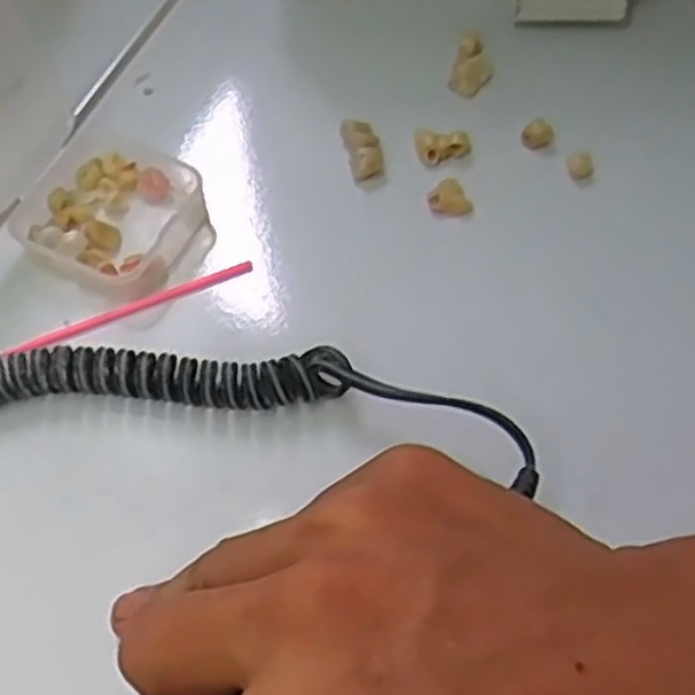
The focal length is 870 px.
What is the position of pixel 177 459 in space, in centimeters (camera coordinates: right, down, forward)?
(-5.5, 3.6, 28.1)

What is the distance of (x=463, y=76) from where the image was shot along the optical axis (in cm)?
34.4

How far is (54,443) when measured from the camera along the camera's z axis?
0.938ft

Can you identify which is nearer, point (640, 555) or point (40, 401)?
point (640, 555)

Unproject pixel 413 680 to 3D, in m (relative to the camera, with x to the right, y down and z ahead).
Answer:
(0.012, 0.062, 0.162)

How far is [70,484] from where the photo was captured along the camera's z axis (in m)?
0.279

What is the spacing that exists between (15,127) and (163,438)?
0.149 metres

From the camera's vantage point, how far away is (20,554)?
27.0 centimetres

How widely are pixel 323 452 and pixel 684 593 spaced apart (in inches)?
5.01

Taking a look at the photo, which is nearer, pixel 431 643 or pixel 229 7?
pixel 431 643

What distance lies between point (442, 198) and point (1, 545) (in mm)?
190

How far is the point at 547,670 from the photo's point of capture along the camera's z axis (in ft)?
0.551

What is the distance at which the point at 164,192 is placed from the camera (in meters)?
0.327

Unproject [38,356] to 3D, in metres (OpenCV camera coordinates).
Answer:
(-0.100, 0.003, 0.283)

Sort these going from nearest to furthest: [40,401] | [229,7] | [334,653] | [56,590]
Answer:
[334,653], [56,590], [40,401], [229,7]

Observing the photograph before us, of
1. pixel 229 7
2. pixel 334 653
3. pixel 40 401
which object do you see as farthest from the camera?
pixel 229 7

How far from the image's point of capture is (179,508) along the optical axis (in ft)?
0.897

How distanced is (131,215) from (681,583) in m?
0.228

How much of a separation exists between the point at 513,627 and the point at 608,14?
0.272 metres

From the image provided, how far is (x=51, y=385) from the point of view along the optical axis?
28.4 centimetres

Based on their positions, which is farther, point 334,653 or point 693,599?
point 693,599

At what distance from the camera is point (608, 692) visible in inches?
6.59

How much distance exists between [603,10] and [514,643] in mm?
276
